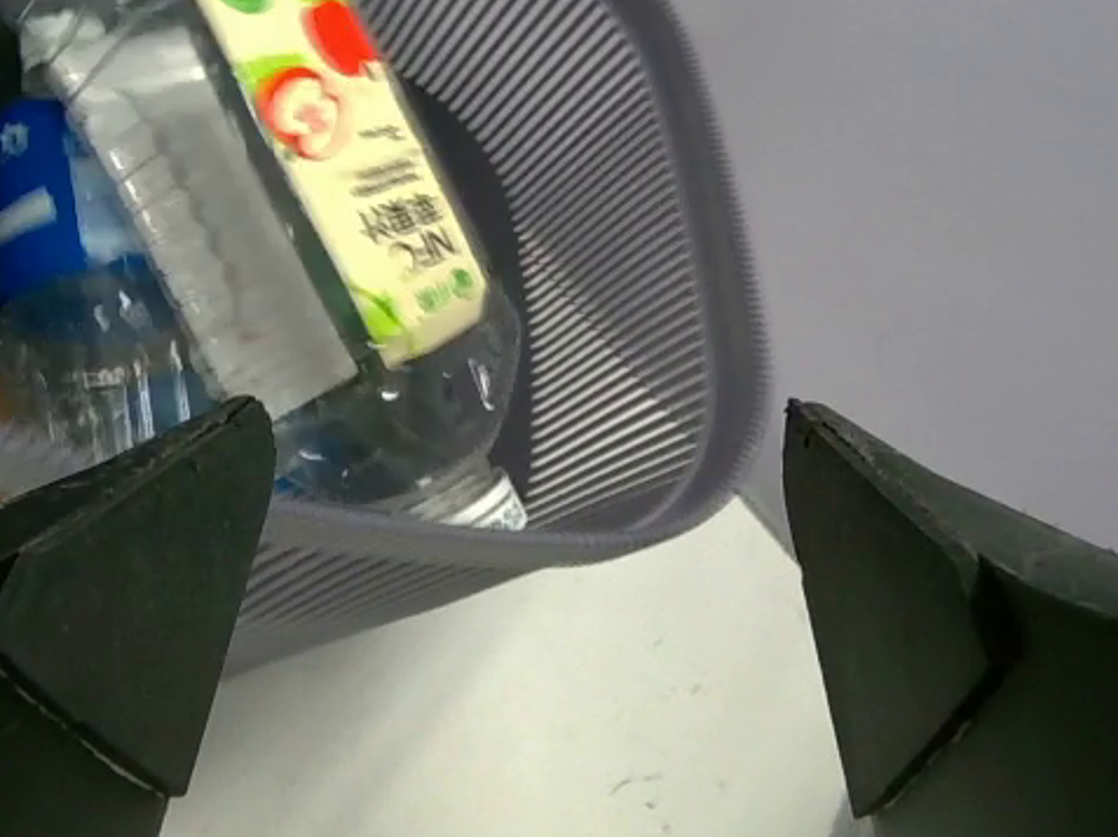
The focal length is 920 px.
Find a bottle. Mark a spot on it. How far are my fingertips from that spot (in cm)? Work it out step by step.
Where the fingertips would meet: pixel (523, 419), depth ~ 14.9 cm
Bottle: pixel (108, 376), depth ~ 27.4 cm
Forward = object depth - fingertip depth = 27.4 - 14.9 = 12.5 cm
Right of the fingertips ~ -12.8 cm
Down from the fingertips ~ 0.1 cm
Straight-line distance = sqrt(forward**2 + right**2 + down**2) = sqrt(12.5**2 + (-12.8)**2 + 0.1**2) = 17.9 cm
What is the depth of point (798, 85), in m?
0.579
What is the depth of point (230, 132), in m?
0.281
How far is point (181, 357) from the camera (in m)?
0.279
